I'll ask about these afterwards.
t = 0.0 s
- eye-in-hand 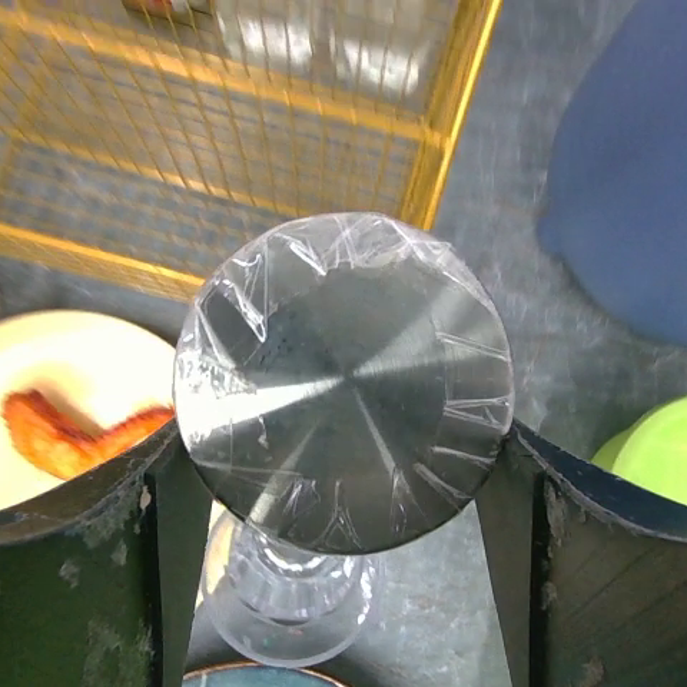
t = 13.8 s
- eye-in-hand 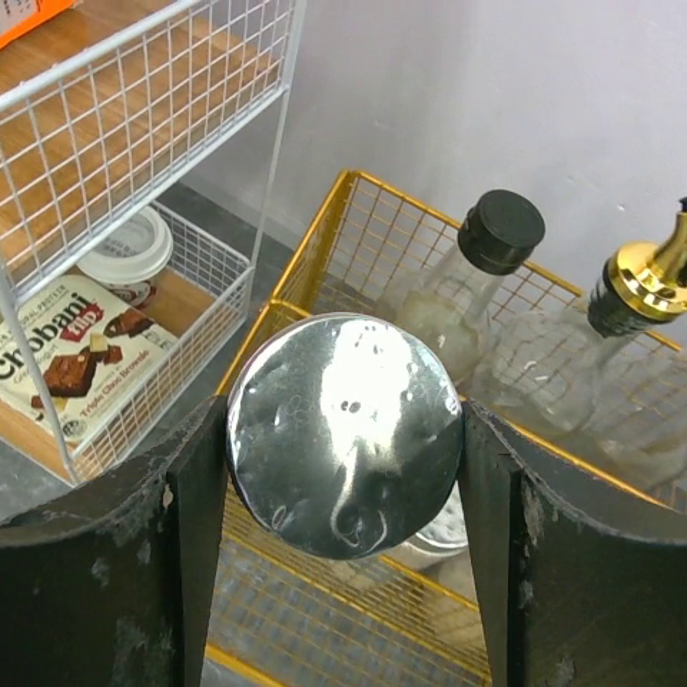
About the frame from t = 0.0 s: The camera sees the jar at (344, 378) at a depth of 10.8 centimetres.
